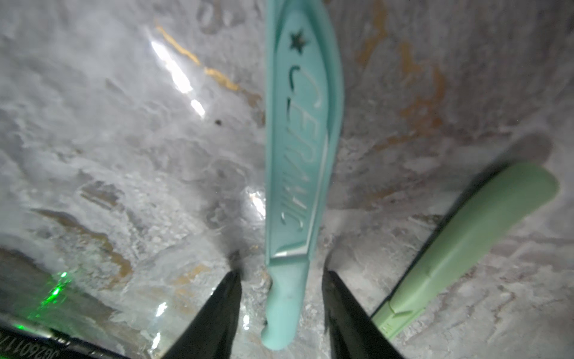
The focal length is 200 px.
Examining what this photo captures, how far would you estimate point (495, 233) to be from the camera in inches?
2.91

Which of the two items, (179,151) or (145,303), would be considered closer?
(179,151)

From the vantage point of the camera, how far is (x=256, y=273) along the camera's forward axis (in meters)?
0.098

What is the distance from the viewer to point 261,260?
9.3 cm

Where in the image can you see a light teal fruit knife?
[298,155]

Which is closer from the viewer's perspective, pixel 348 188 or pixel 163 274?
pixel 348 188

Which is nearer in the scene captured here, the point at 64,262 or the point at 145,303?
the point at 64,262

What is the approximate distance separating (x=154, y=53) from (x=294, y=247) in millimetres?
75

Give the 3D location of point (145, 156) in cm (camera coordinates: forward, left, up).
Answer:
(6.2, 4.3, 0.4)

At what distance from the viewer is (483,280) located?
0.362 ft

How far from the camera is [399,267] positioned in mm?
100

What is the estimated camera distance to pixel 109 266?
0.092m

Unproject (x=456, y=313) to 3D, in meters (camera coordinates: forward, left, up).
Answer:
(0.132, -0.114, -0.088)

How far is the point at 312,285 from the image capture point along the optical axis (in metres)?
0.106

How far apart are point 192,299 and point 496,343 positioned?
24.1 cm

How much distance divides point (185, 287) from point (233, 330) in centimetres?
3.5

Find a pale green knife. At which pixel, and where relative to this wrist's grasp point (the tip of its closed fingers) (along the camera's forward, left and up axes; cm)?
[465,242], offset (-2.0, -6.9, 2.5)

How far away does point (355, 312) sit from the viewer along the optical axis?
67 mm

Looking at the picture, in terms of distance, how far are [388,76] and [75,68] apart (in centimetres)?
7.8
